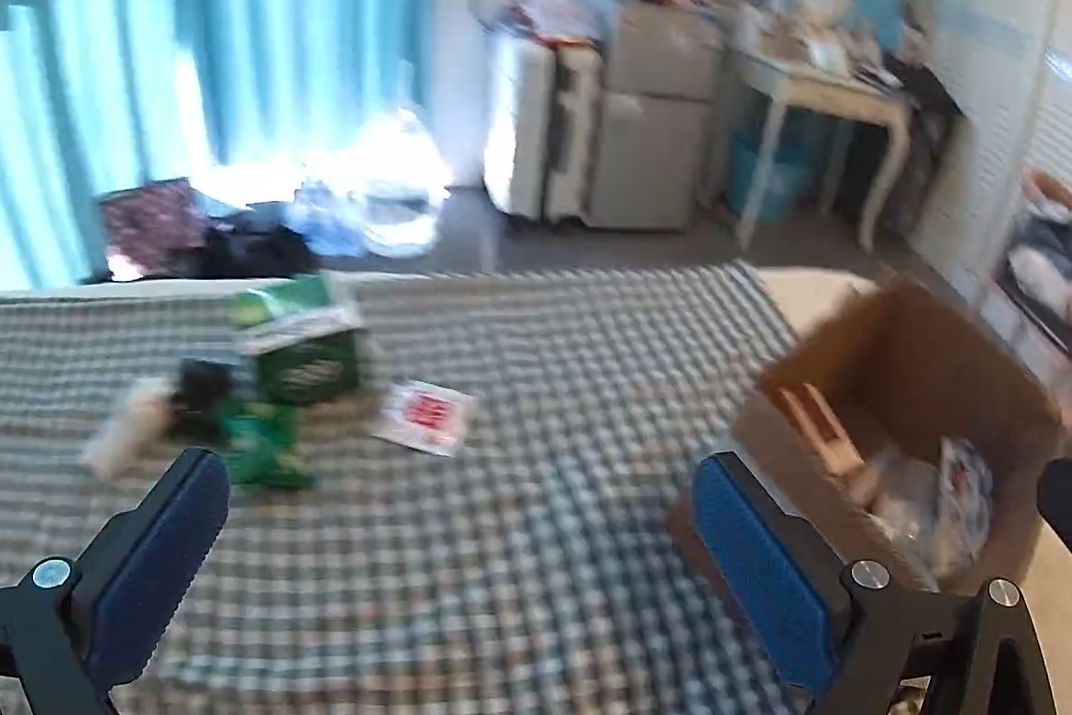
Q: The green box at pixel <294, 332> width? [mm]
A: approx. 91 mm
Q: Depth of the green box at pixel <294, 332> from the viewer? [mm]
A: approx. 406 mm
